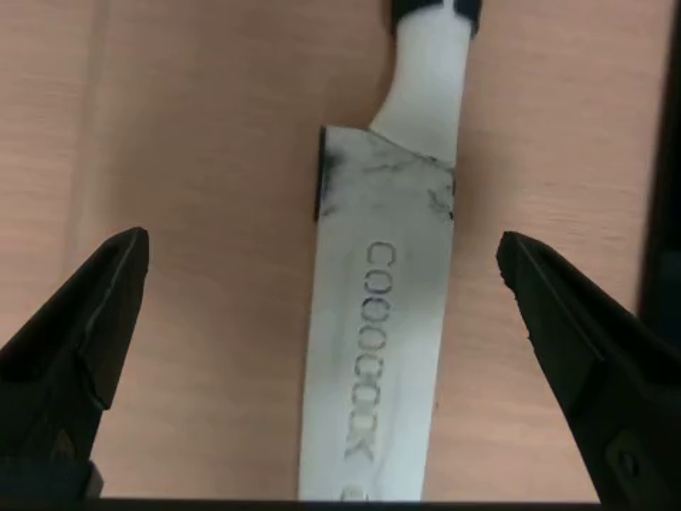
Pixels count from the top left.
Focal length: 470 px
Operator: How much further away from here is point (x=598, y=56) than the knife seen at (x=388, y=354)? I need it in mm.
Robot: 27 mm
Operator: Let me know the depth of point (x=650, y=134). I need it in mm.
Robot: 187 mm
Operator: What's the distance to point (x=451, y=312) from the camera position? I need it in mm.
Robot: 175 mm
Operator: Report the depth value at point (x=190, y=92). I need it in mm.
Robot: 162 mm
Operator: I'd like the distance from the camera to point (x=580, y=328). I need it in mm.
Robot: 96 mm
